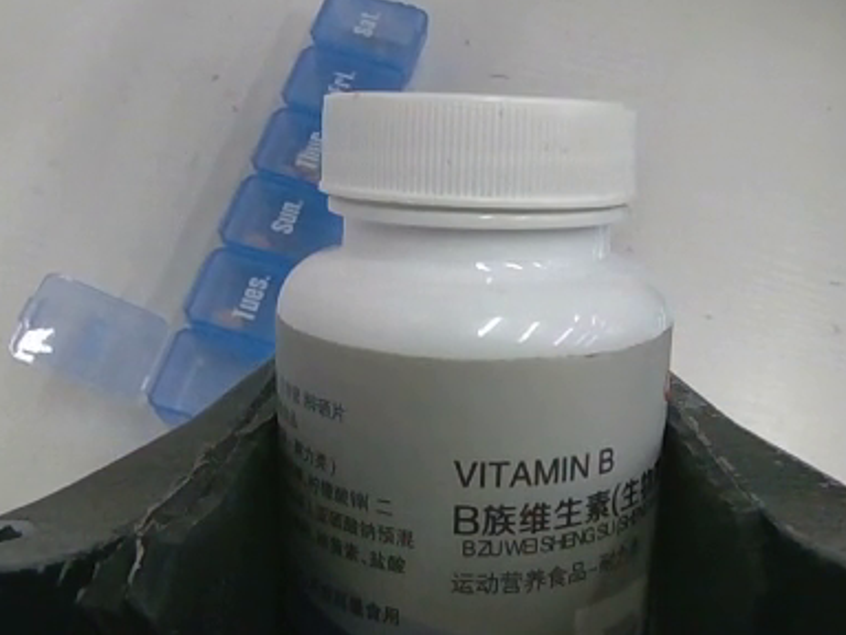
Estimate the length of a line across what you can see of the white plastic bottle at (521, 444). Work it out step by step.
Actual size: about 4.4 cm
Edges: (283, 439), (657, 447)
Size in the image = sqrt((657 - 283)^2 + (447 - 439)^2) = 374 px
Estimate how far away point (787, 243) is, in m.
0.320
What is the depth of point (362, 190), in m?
0.095
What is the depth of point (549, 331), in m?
0.090
